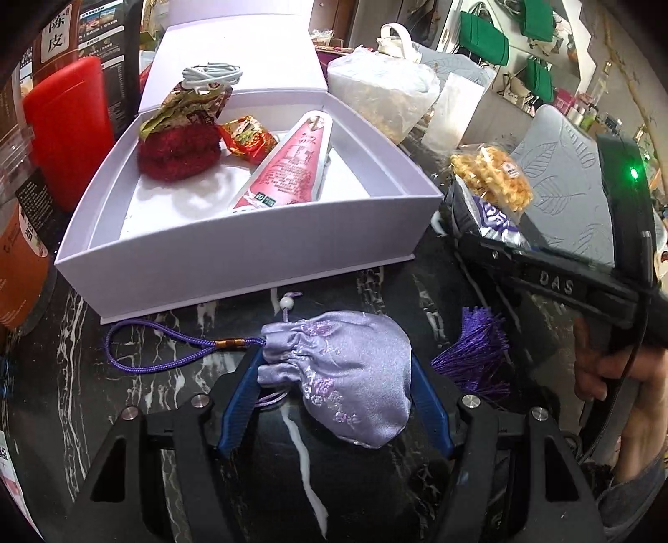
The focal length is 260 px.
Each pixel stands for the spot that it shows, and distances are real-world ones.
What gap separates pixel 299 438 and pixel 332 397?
4.1 cm

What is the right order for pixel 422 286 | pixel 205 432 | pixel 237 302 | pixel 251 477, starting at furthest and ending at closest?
pixel 422 286 → pixel 237 302 → pixel 251 477 → pixel 205 432

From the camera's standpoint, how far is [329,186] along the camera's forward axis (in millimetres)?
216

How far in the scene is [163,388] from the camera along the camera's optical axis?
105 mm

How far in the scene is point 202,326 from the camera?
130 mm

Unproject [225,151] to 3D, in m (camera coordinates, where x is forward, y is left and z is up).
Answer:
(0.225, 0.112, 0.136)

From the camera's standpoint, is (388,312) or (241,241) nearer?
(241,241)

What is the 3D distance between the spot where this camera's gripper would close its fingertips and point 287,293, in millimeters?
45

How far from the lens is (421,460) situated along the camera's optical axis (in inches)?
4.20

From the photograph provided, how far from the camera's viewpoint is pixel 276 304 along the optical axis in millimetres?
146

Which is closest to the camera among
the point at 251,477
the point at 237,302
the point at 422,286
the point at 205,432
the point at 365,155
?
the point at 205,432

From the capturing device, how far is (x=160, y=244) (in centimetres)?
9.5

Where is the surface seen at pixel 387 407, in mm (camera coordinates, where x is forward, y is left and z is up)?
(90, -21, -48)

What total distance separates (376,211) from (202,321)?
4.49 inches

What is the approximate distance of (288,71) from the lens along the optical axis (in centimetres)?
23.0

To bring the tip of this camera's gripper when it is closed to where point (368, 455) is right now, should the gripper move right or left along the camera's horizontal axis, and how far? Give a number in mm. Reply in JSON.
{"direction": "right", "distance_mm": 18}

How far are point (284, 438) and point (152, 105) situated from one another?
0.329m

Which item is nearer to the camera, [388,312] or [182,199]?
[388,312]

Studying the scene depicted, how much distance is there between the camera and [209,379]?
0.115 meters

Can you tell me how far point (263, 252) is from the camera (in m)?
0.126

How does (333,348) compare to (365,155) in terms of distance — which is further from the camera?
(365,155)

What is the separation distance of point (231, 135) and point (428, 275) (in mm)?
215

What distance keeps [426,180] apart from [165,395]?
199 millimetres

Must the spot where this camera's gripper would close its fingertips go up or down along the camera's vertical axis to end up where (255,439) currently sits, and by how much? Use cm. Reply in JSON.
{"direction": "down", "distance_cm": 4.1}

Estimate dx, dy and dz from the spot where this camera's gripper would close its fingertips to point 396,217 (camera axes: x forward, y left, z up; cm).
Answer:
(1.0, -3.7, 7.2)

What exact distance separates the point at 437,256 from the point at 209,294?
0.553ft

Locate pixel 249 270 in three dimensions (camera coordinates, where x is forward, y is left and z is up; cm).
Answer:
(13.2, 4.5, 0.7)
